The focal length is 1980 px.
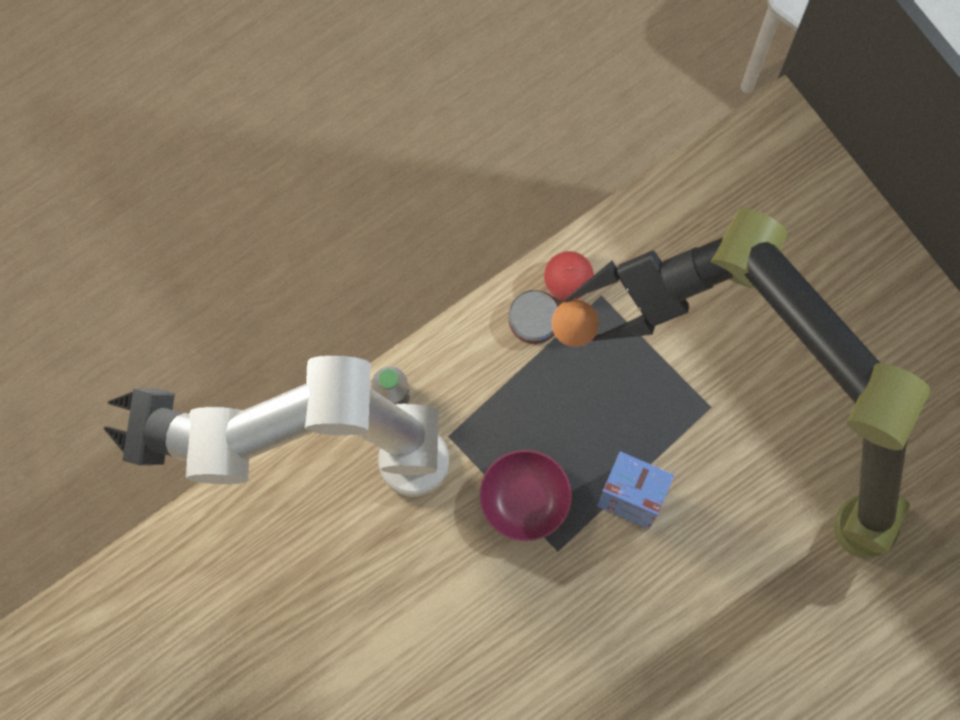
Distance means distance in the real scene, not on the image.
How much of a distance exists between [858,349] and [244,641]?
1.137 metres

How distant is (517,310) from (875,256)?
600 mm

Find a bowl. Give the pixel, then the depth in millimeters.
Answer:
(525,495), 3160 millimeters

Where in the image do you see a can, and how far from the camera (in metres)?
[532, 316], 3.195 metres

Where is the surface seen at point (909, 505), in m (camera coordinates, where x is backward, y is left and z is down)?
(-3.050, -0.663, 0.225)

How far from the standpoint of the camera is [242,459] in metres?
2.713

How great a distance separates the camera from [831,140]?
129.86 inches

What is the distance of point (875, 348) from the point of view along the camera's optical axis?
10.557 ft

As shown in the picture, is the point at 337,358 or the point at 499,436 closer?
the point at 337,358

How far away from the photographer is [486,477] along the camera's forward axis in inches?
123.46

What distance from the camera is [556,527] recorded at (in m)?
3.114

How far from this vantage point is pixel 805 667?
3.102 meters

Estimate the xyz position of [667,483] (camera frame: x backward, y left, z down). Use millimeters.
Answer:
(-3014, -286, 188)

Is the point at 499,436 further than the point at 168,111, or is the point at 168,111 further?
the point at 168,111

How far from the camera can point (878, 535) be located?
118.77 inches

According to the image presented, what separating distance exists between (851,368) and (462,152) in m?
1.803

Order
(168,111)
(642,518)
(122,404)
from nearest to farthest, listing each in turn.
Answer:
(122,404) < (642,518) < (168,111)

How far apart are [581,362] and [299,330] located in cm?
102.7

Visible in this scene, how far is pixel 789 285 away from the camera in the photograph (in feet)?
8.563
